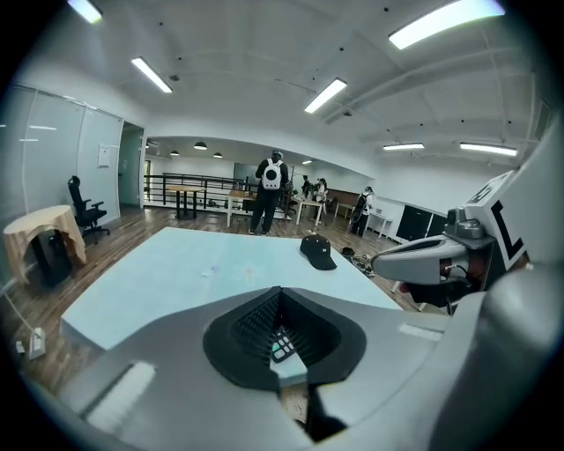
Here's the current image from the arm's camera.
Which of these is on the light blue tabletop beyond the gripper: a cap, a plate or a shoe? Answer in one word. Cap
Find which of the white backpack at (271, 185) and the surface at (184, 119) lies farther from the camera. surface at (184, 119)
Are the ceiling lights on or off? The ceiling lights are on.
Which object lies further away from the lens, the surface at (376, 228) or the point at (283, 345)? surface at (376, 228)
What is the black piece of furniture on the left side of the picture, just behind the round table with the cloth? An office chair
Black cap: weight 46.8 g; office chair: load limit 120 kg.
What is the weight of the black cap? 46.8 g
